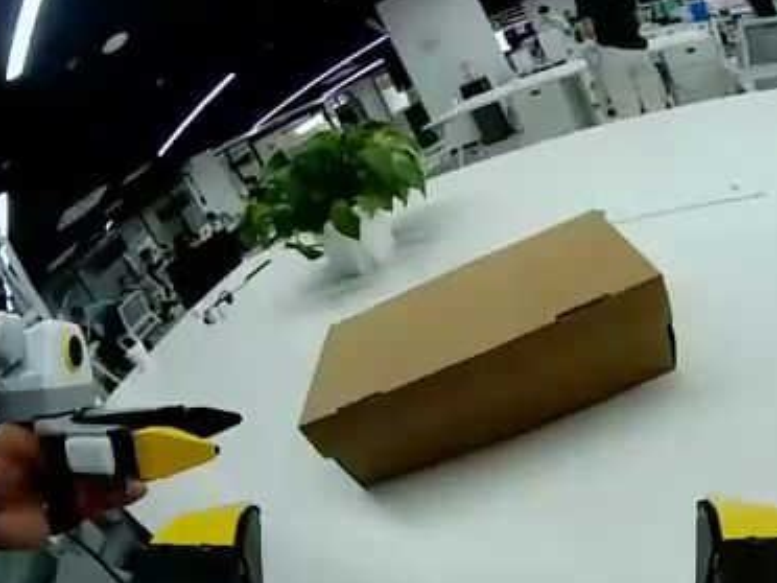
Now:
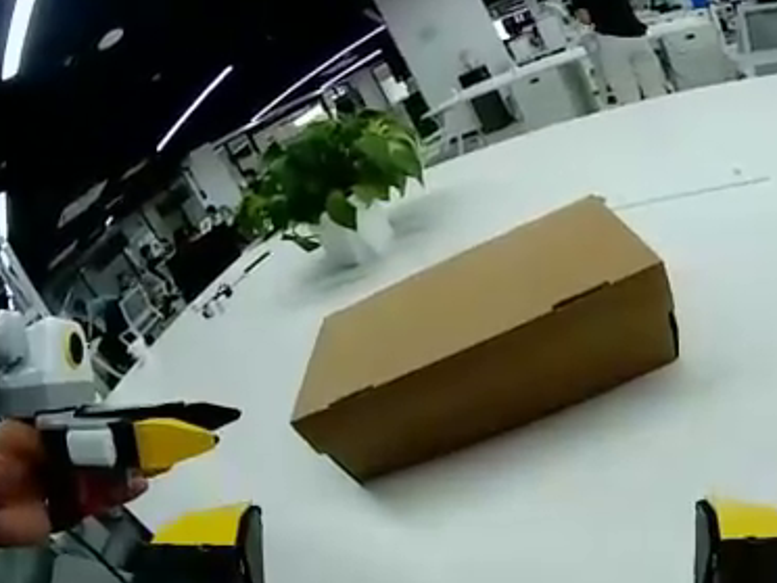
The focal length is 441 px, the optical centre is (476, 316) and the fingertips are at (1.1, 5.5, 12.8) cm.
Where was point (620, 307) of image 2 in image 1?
[621, 318]
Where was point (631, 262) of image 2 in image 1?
[631, 275]
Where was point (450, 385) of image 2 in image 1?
[448, 395]
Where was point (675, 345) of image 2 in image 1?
[673, 356]
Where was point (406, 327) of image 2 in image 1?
[412, 335]
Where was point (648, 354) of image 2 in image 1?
[647, 363]
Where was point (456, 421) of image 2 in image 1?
[460, 427]
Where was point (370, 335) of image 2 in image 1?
[376, 343]
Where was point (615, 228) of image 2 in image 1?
[615, 242]
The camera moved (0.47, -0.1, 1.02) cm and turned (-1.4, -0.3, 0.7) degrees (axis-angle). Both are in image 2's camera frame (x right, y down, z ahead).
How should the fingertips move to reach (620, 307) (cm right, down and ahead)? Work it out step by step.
In image 1: (621, 318)
Lens distortion: small
Corrected for the turn = (621, 318) rotated by (1.4, 0.3, -0.7) degrees = (624, 305)
Shift in x = 624 - 620 = 4 px, too small to triangulate
Estimated depth ≈ 28.2 cm
Right of the camera ≈ 9.6 cm
Down from the camera ≈ -0.6 cm
Offset = (right, down, depth) - fingertips = (9.6, -0.6, 28.2) - (1.1, 5.5, 12.8) = (8.5, -6.1, 15.4) cm
Is that point where the fingertips would close? no
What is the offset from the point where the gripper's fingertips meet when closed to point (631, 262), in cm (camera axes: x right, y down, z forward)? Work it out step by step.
In image 1: (631, 275)
Lens distortion: small
Corrected for the turn = (631, 275) rotated by (1.4, 0.3, -0.7) degrees = (633, 262)
Shift in x = 633 - 631 = 2 px, too small to triangulate
Estimated depth ≈ 28.0 cm
Right of the camera ≈ 10.4 cm
Down from the camera ≈ -3.6 cm
Offset = (right, down, depth) - fingertips = (10.4, -3.6, 28.0) - (1.1, 5.5, 12.8) = (9.3, -9.1, 15.2) cm
Is that point where the fingertips would close? no
